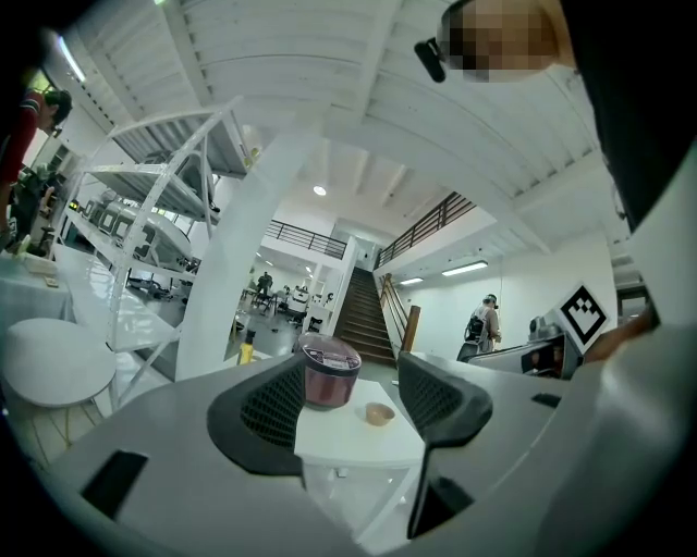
Nearer to camera: the cooker @ (328, 372), or the surface at (256, 177)?
The cooker @ (328, 372).
what is distance of the surface at (375, 202) to the camera
7.69 m.
How far into the scene is the surface at (383, 370), counting from the camera?
2.57 m.
If I'm looking through this camera, how far away is the surface at (301, 203)?
7.13 m.
For this image, is the camera closer to the surface at (362, 338) or not, when compared with the surface at (312, 254)?
Yes.
how far away is the surface at (350, 203) from the camera in this shot
7.51 m.
What distance separates the cooker @ (328, 372) from the surface at (375, 202)?
8.31 m.
